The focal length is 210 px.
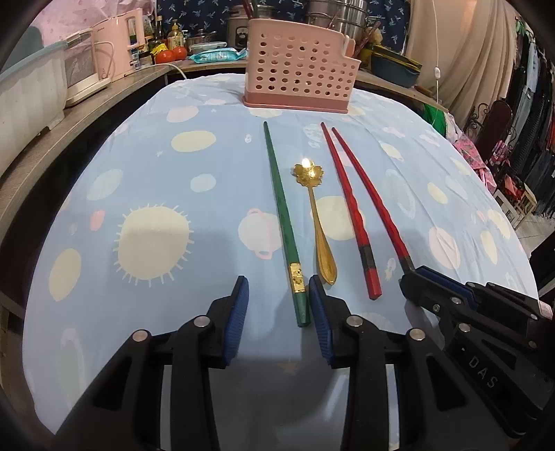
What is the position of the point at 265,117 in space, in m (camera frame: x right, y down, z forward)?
(-0.017, -0.147, 0.266)

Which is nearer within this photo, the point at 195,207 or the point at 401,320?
the point at 401,320

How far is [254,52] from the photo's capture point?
0.758 feet

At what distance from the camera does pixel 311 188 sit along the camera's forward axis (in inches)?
7.30

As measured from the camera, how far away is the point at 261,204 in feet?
0.551

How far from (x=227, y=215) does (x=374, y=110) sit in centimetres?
40.0

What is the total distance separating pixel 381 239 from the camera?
158 mm

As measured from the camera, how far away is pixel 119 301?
104 millimetres

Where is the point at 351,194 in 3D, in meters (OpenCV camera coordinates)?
(0.066, -0.027, 0.183)

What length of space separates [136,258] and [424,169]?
0.341 metres

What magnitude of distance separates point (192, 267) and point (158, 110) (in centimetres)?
29.9

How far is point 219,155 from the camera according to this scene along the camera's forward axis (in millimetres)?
204

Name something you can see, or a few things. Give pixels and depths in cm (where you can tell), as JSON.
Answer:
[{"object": "green chopstick", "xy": [283, 222], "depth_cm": 15.8}, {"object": "pink perforated utensil holder", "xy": [298, 66], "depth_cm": 25.4}, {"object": "pink kettle", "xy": [117, 45]}, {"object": "wooden shelf", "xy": [52, 149]}, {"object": "gold flower-headed spoon", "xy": [314, 215], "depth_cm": 16.7}, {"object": "white tub", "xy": [27, 101]}]

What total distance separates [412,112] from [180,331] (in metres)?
0.692

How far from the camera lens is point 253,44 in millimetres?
221

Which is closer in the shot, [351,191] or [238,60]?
[351,191]

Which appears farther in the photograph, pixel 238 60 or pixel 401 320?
pixel 238 60

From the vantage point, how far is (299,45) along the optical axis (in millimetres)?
226
